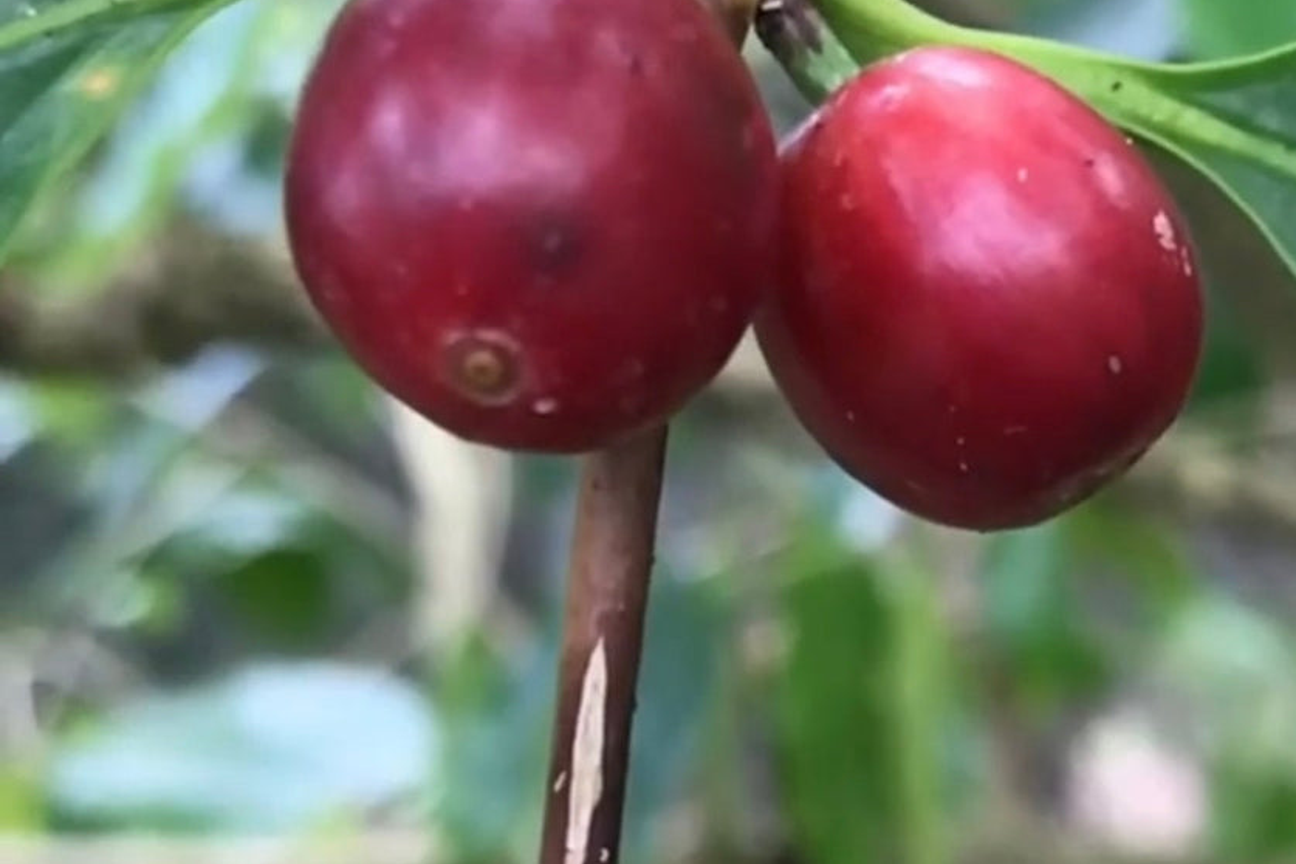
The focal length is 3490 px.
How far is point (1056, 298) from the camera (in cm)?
10.4
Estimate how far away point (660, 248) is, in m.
0.097
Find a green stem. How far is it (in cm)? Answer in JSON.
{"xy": [802, 42], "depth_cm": 11.3}
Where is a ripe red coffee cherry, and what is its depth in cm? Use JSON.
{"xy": [533, 185], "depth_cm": 9.6}
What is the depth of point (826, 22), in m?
0.114
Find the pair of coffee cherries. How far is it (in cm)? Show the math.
Pixel: (685, 226)
Opposite edges: (299, 112), (1199, 353)
Span in the image = sqrt((1199 - 299)^2 + (353 - 112)^2) = 932 px
Real span: about 2.7 cm
Distance = focal length * real span / span in the image = 3490 * 2.7 / 932 = 10.1 cm
